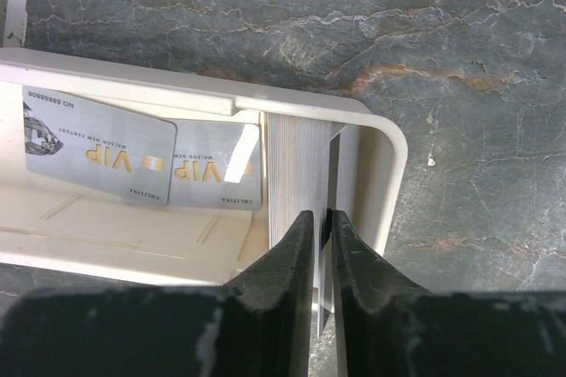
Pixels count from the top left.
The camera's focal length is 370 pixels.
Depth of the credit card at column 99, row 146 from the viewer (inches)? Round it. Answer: Approximately 8 in.
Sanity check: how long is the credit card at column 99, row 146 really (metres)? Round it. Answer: 0.08 m.
